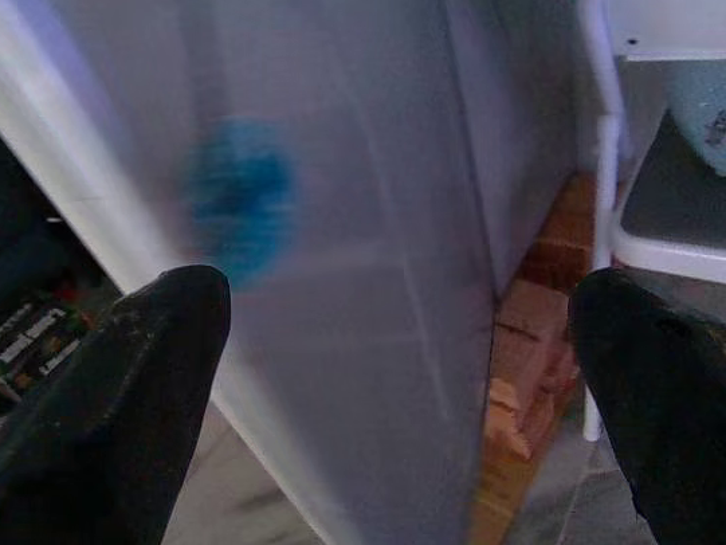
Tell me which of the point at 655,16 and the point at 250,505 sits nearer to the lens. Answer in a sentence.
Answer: Between the point at 655,16 and the point at 250,505, the one closer to the camera is the point at 655,16.
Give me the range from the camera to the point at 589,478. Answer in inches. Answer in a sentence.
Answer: The point at 589,478 lies at roughly 32.5 inches from the camera.
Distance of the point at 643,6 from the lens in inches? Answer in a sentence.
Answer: From the viewpoint of this photo, the point at 643,6 is 17.4 inches away.
